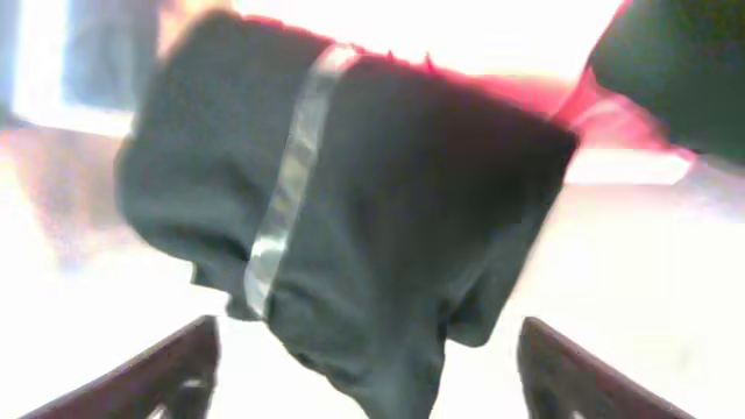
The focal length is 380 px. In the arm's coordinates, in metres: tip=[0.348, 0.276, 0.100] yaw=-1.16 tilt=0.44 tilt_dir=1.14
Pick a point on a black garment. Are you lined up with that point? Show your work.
Black garment: pixel (438, 175)
Where the gripper would land: (410, 287)
Error right in the image ~ 0.010 m
Error up in the image ~ 0.043 m
Image right, in the arm's axes = (cos(yaw), sin(yaw)) = (cos(-1.16), sin(-1.16)) = (0.399, -0.917)
Image up, in the arm's axes = (-sin(yaw), cos(yaw)) = (0.917, 0.399)
Move = error right * image right + error up * image up = 0.010 * (0.399, -0.917) + 0.043 * (0.917, 0.399) = (0.043, 0.008) m
Goal = tip + move = (0.348, 0.276) + (0.043, 0.008) = (0.391, 0.284) m
Distance to move = sqrt(0.043**2 + 0.008**2) = 0.044 m
Lined up (within 0.02 m)? 0.044 >= 0.02, so no
